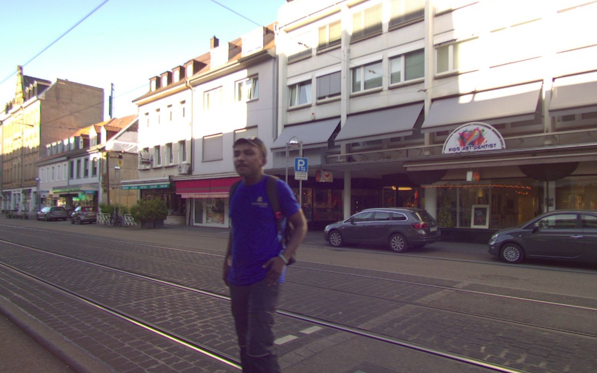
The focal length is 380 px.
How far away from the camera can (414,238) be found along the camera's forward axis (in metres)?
12.7

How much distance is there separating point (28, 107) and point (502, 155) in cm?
6542

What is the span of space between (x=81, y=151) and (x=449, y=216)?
4453 centimetres

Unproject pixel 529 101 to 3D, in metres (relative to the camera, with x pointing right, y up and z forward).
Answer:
(8.27, 2.96, 13.68)

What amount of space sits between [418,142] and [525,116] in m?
4.78

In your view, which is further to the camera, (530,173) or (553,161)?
(530,173)

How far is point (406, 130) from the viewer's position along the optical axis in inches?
639

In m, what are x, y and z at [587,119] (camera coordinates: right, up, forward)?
(10.11, 2.29, 13.32)

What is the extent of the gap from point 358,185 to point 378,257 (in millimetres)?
12042

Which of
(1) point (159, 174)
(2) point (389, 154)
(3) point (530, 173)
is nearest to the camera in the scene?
(3) point (530, 173)

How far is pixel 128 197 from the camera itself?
117 ft

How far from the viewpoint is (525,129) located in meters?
14.5

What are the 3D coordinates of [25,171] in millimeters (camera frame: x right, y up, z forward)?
(-41776, 2127, 59190)

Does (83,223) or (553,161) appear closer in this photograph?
(553,161)

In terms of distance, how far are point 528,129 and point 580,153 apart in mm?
2915

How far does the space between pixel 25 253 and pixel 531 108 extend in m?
17.2

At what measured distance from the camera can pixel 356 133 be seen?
18.3m

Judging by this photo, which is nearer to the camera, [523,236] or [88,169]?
[523,236]

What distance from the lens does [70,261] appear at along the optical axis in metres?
10.1

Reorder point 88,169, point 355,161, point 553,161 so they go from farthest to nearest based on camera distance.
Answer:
point 88,169 > point 355,161 > point 553,161

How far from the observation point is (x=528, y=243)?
1031 cm

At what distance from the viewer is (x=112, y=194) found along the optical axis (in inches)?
1484

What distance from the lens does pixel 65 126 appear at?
57424mm
